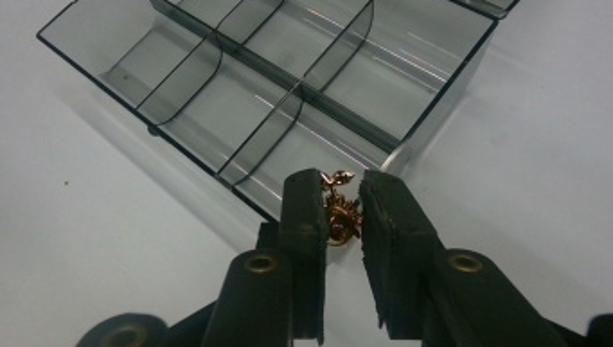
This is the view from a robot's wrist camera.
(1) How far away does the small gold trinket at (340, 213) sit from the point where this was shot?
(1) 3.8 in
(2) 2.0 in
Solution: 1
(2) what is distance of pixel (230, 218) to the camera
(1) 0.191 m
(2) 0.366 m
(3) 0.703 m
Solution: 1
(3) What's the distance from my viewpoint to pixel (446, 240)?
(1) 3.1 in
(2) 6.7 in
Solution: 2
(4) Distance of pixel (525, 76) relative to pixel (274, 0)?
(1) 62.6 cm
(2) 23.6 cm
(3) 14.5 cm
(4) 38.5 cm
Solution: 3
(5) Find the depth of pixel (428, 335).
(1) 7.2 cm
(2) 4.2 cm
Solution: 1
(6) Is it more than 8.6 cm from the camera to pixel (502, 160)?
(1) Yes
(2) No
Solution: 1
